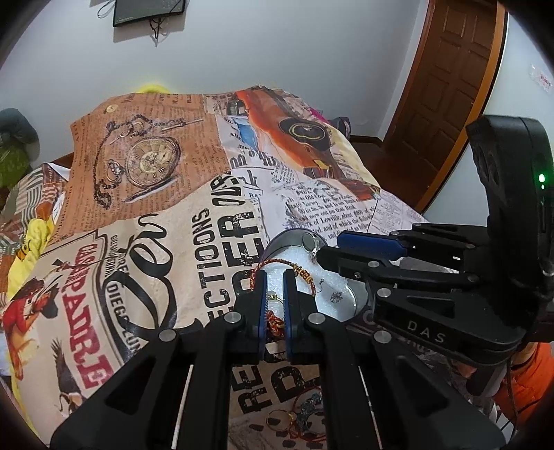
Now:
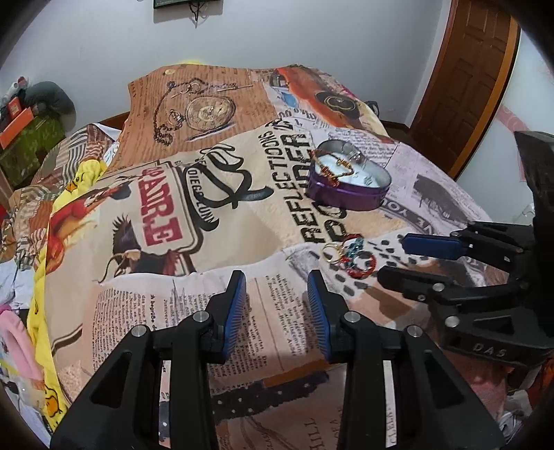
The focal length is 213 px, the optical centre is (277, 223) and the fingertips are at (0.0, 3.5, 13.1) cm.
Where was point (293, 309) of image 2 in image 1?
out of view
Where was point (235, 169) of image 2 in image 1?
[163, 276]
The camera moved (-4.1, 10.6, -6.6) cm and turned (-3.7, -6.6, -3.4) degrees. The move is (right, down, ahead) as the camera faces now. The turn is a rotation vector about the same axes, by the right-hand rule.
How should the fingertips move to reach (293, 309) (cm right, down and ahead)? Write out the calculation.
In image 1: out of view, so can't triangulate
Depth ≈ 13.8 cm
Right of the camera ≈ 1.1 cm
Down from the camera ≈ 5.9 cm
From the fingertips = (right, down, depth) - fingertips = (1.1, 5.9, 13.8) - (0.0, 3.5, 13.1) = (1.1, 2.4, 0.7) cm
Between the fingers? no
